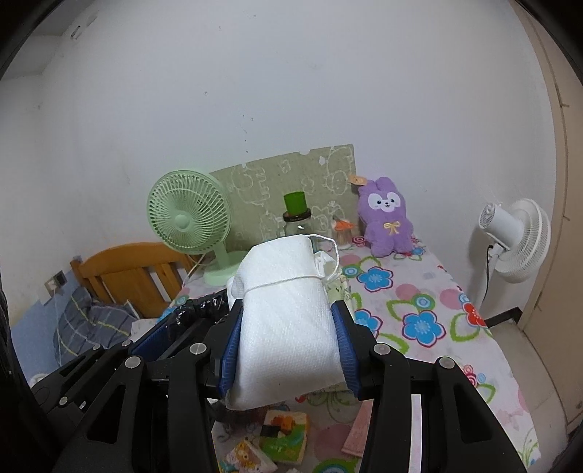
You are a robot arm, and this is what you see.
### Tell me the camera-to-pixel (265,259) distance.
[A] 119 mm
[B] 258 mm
A

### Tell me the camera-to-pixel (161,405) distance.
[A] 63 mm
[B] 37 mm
A

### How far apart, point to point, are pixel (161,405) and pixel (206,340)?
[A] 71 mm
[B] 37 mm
B

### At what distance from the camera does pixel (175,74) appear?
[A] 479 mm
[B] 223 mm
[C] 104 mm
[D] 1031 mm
A

